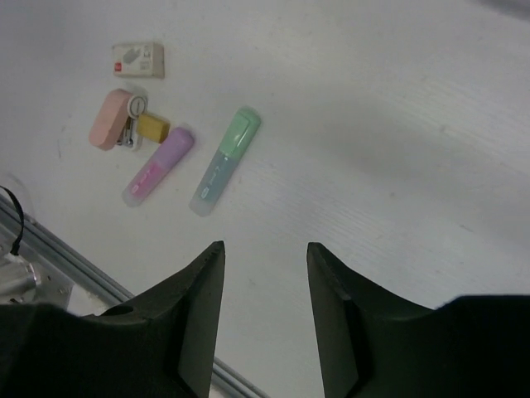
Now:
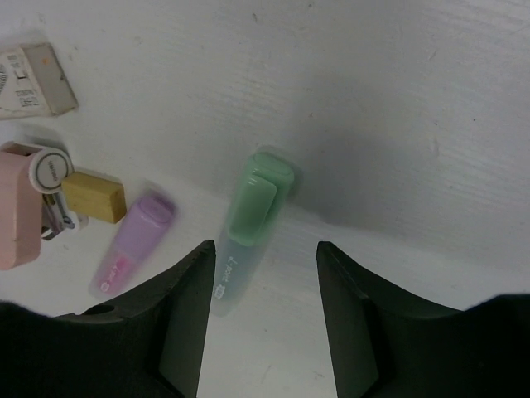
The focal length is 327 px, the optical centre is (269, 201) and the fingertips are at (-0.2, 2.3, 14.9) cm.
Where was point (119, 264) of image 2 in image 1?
[152, 168]
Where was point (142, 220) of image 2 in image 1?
[175, 138]
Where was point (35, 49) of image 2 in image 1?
[157, 45]
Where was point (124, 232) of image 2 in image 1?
[162, 147]
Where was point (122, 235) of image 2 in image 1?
[160, 149]
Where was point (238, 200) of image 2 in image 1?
[226, 130]
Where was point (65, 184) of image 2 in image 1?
[140, 116]
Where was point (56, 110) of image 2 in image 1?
[155, 74]
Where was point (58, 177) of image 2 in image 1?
[139, 111]
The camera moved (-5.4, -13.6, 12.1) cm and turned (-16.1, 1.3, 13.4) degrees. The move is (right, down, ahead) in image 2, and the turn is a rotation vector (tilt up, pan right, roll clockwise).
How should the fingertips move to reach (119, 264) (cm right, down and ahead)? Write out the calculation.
In image 1: (152, 168)
Lens distortion: small
Corrected for the turn = (152, 168) rotated by (16.1, -1.3, -13.4) degrees = (120, 102)
Parallax in y = 102 - 264 = -162 px
Pixels from centre = 102 - 201 = -99 px
Depth = (focal length * move down - pixels from centre * move ahead) / parallax = (327 * (-13.6) - (-99) * 12.1) / (-162) = (-4447.2 - (-1197.9)) / (-162) = -3249.3 / (-162) = 20.1 cm
Right of the camera = (x - centre x) * depth / focal length = (119 - 269) * 20.1 / 327 = -9.2 cm
Down from the camera = (y - centre y) * depth / focal length = (264 - 201) * 20.1 / 327 = 3.9 cm
From the fingertips = (right, down, depth) - fingertips = (-9.2, 3.9, 20.1) - (-0.2, 2.3, 14.9) = (-9.0, 1.6, 5.2) cm
Between the fingers? no
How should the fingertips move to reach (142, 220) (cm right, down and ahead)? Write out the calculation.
In image 1: (175, 138)
Lens distortion: small
Corrected for the turn = (175, 138) rotated by (16.1, -1.3, -13.4) degrees = (133, 63)
Parallax in y = 63 - 220 = -157 px
Pixels from centre = 63 - 201 = -138 px
Depth = (focal length * move down - pixels from centre * move ahead) / parallax = (327 * (-13.6) - (-138) * 12.1) / (-157) = (-4447.2 - (-1669.8)) / (-157) = -2777.4 / (-157) = 17.7 cm
Right of the camera = (x - centre x) * depth / focal length = (142 - 269) * 17.7 / 327 = -6.9 cm
Down from the camera = (y - centre y) * depth / focal length = (220 - 201) * 17.7 / 327 = 1.0 cm
From the fingertips = (right, down, depth) - fingertips = (-6.9, 1.0, 17.7) - (-0.2, 2.3, 14.9) = (-6.7, -1.3, 2.8) cm
Between the fingers? no
